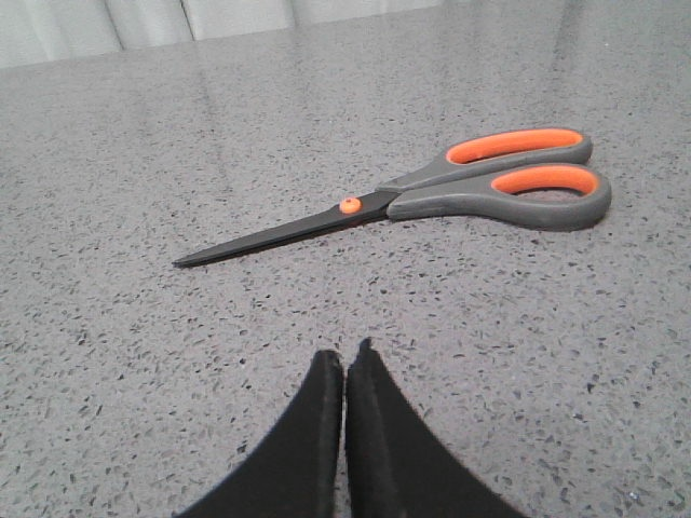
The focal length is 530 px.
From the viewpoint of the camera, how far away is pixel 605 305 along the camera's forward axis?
0.18 meters

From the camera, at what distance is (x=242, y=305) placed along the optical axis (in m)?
0.21

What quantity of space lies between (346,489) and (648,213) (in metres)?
0.17

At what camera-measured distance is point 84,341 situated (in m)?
0.20

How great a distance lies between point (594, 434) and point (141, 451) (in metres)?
0.13

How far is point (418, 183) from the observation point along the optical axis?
0.25m

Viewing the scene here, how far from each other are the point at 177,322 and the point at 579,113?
0.24 meters

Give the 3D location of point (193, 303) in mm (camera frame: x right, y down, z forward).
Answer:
(-60, 26, 211)

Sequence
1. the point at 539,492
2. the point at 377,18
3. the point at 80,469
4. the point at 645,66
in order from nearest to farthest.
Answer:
1. the point at 539,492
2. the point at 80,469
3. the point at 645,66
4. the point at 377,18

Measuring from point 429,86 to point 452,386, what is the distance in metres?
0.26

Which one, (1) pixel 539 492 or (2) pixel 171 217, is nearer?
(1) pixel 539 492

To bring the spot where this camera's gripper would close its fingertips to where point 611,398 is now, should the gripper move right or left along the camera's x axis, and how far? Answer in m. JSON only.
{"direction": "right", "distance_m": 0.076}

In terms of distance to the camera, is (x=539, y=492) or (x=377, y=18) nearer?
(x=539, y=492)

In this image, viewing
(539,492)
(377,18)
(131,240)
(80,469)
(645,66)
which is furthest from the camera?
(377,18)

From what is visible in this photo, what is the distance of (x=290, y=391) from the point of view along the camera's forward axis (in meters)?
0.17

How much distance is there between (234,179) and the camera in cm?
29.4

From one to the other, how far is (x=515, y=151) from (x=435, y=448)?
219 mm

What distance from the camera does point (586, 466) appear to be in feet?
0.46

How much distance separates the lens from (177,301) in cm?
21.3

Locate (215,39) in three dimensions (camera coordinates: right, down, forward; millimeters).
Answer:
(-135, -204, 551)

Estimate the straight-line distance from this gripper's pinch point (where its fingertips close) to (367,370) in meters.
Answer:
0.02

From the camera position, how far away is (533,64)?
14.83 inches

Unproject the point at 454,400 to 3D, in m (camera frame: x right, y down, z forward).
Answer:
(0.032, 0.049, 0.160)

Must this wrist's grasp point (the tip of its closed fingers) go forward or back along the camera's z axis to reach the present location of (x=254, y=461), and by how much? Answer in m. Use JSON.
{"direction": "back", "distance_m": 0.044}

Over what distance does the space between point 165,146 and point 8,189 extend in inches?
3.67

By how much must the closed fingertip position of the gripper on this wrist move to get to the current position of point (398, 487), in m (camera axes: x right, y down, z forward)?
(0.007, -0.002, -0.049)
